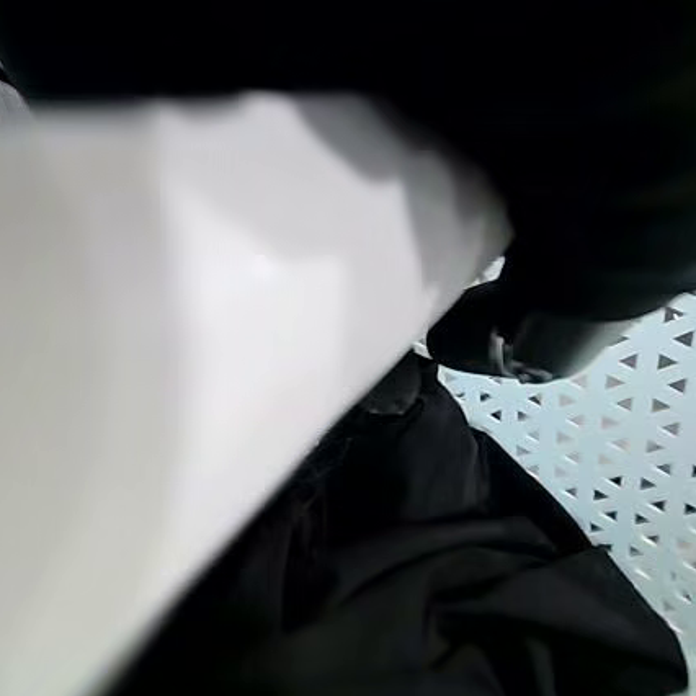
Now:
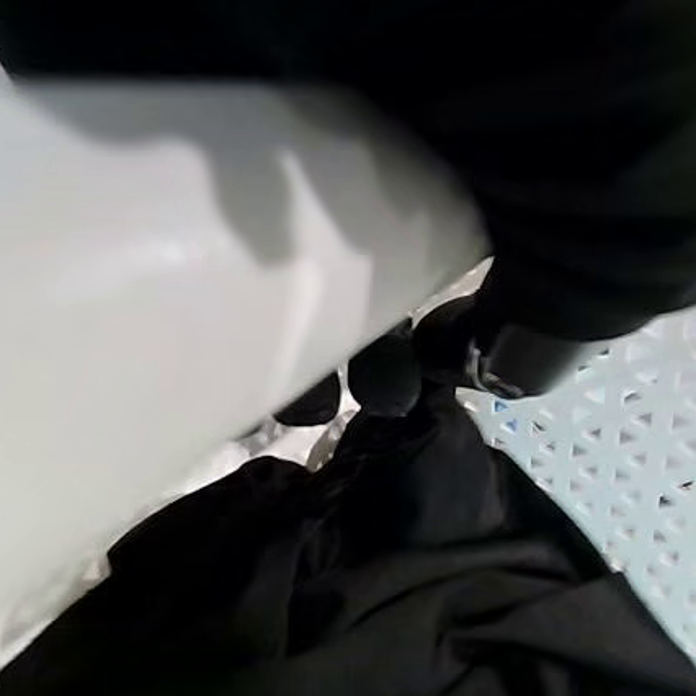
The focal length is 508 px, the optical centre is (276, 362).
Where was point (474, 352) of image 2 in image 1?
on the gripper
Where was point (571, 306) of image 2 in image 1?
on the gripper
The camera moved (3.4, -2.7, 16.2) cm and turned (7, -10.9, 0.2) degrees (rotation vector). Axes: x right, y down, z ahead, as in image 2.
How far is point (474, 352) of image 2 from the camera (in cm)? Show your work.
Same point in image 1: it moves with the camera, so can't triangulate
Depth: about 9.3 cm
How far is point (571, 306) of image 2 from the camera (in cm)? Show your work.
Same point in image 1: it moves with the camera, so can't triangulate
Depth: about 8.1 cm
